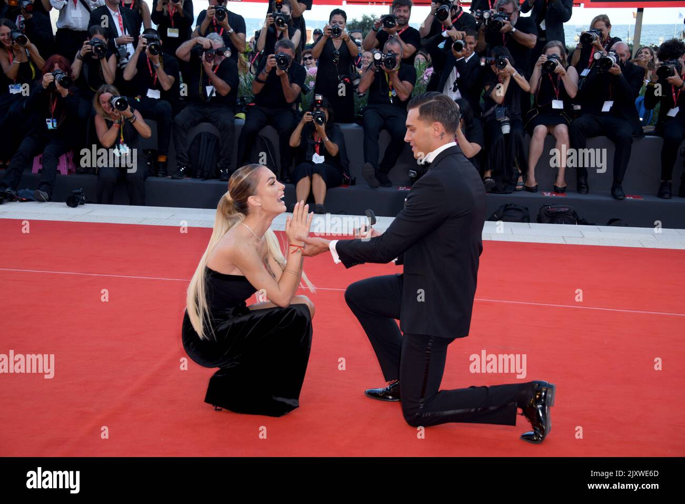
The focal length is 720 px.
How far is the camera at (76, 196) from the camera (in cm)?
813.3
